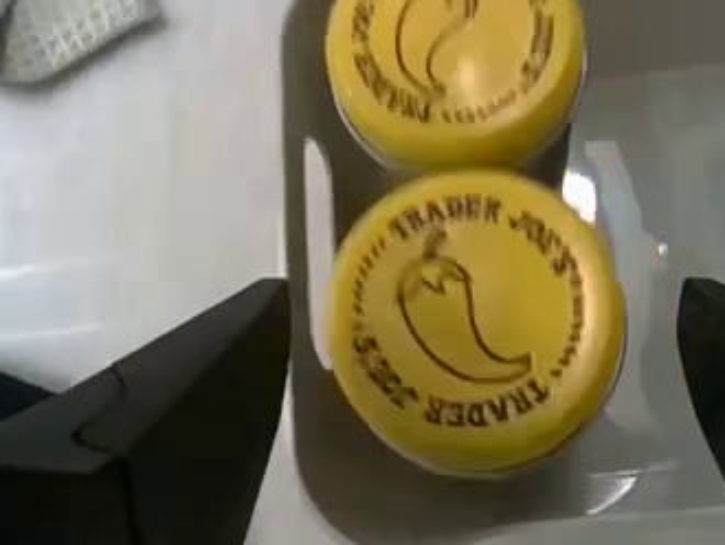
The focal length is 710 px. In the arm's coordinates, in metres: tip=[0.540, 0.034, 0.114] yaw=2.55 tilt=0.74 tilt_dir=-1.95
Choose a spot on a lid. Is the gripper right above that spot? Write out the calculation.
Lid: pixel (477, 324)
Where the gripper would land: (495, 317)
Error right in the image ≈ -0.002 m
Error up in the image ≈ -0.002 m
Image right, in the arm's axes = (cos(yaw), sin(yaw)) = (cos(2.55), sin(2.55)) = (-0.830, 0.558)
Image up, in the arm's axes = (-sin(yaw), cos(yaw)) = (-0.558, -0.830)
Move = error right × image right + error up × image up = -0.002 × (-0.830, 0.558) + (-0.002) × (-0.558, -0.830) = (0.003, 0.001) m
New position = tip + move = (0.540, 0.034) + (0.003, 0.001) = (0.543, 0.035) m
Distance to move = √(0.003² + 0.001²) = 0.003 m
Lined up (within 0.02 m)? 0.003 < 0.02, so yes
